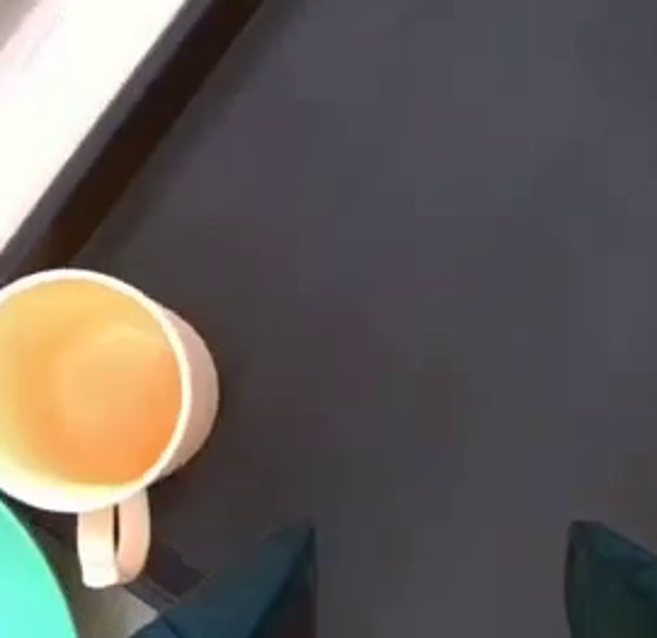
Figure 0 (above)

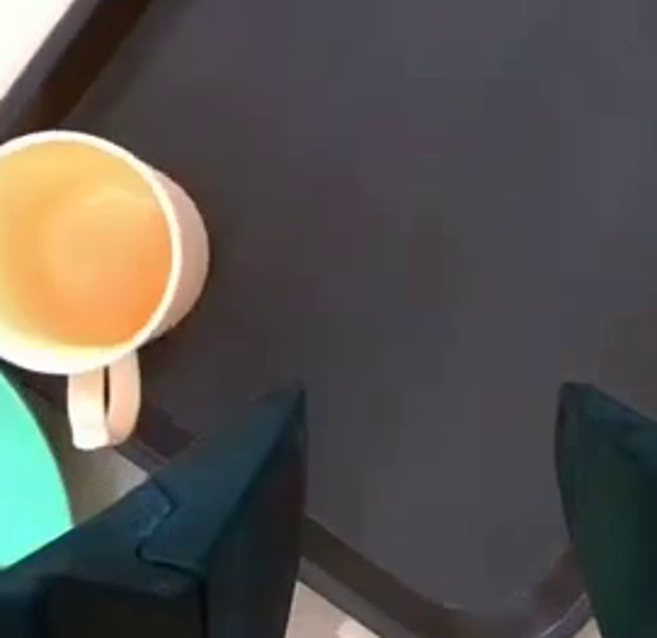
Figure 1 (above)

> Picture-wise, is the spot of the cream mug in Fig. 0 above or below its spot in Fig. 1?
Below
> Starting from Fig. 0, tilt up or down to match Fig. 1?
Down
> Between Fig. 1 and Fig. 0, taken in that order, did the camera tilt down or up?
Up
